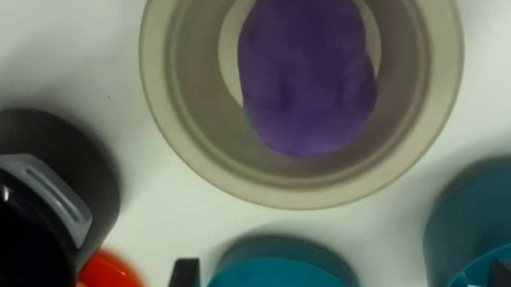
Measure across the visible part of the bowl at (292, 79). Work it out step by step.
Physical span ≈ 15.9 cm
Edges: (142, 79), (460, 79)
Span in the image = 460 - 142 = 318 px
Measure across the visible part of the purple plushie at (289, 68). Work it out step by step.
Physical span ≈ 6.0 cm
Edges: (240, 76), (368, 57)
Span in the image = √((368 - 240)² + (76 - 57)²) = 129 px
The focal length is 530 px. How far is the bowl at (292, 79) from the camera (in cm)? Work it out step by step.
Distance = focal length · physical span / span in the image = 530 · 15.9 / 318 = 26.5 cm
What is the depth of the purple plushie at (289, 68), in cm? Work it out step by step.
Distance = focal length · physical span / span in the image = 530 · 6.0 / 129 = 24.7 cm
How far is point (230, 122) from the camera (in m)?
0.311
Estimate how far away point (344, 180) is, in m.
0.287
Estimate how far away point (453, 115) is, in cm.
29.8
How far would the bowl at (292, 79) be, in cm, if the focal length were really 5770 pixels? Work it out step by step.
Distance = focal length · physical span / span in the image = 5770 · 15.9 / 318 = 288.5 cm
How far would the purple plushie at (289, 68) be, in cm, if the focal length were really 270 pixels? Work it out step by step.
Distance = focal length · physical span / span in the image = 270 · 6.0 / 129 = 12.6 cm
